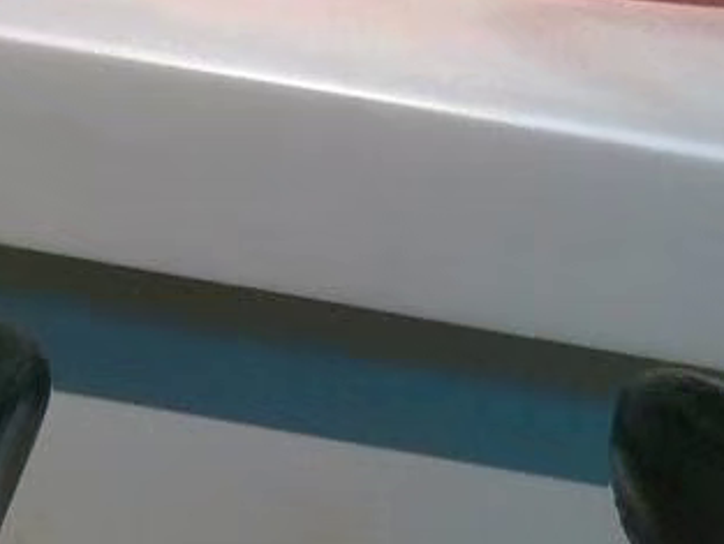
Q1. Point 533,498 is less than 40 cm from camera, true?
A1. yes

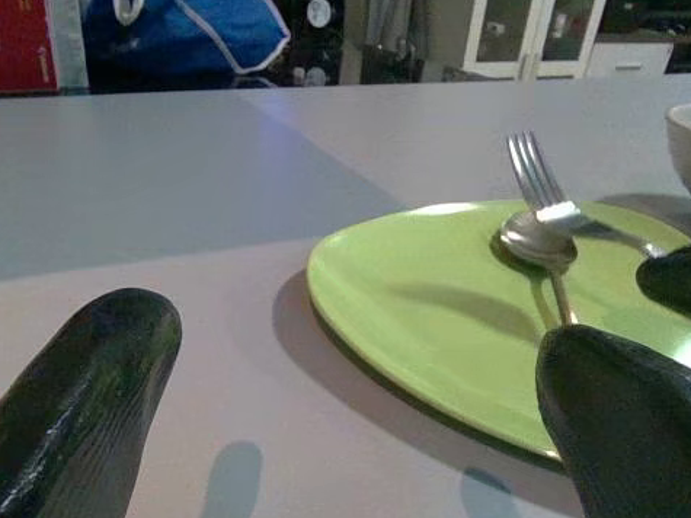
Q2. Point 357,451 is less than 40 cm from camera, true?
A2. yes

